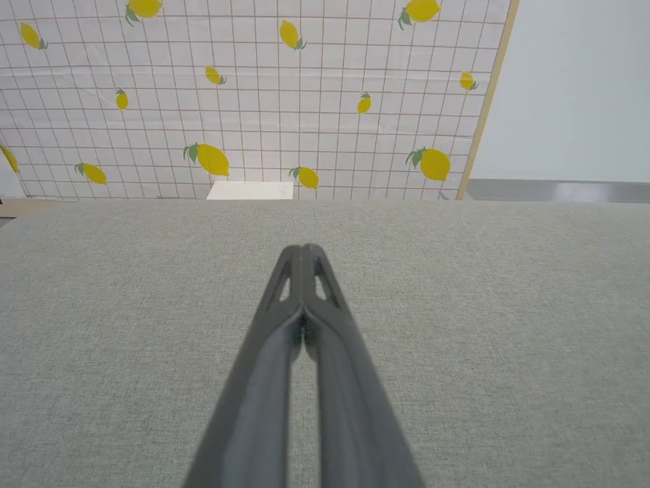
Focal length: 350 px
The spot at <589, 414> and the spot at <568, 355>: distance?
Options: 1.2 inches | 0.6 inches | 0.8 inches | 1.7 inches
1.7 inches
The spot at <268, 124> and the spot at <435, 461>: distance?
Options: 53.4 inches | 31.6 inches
31.6 inches
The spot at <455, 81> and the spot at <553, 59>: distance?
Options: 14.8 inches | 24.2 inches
14.8 inches
